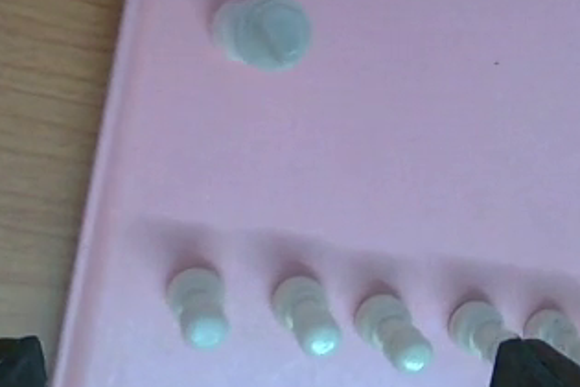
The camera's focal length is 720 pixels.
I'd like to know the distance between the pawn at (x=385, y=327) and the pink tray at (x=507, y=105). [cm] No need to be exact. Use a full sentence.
The estimated distance from the pink tray at (x=507, y=105) to the pawn at (x=385, y=327) is 7 centimeters.

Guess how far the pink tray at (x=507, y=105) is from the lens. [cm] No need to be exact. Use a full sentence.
The pink tray at (x=507, y=105) lies at roughly 21 centimeters from the camera.

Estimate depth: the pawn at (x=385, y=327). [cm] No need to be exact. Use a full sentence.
The pawn at (x=385, y=327) lies at roughly 21 centimeters from the camera.

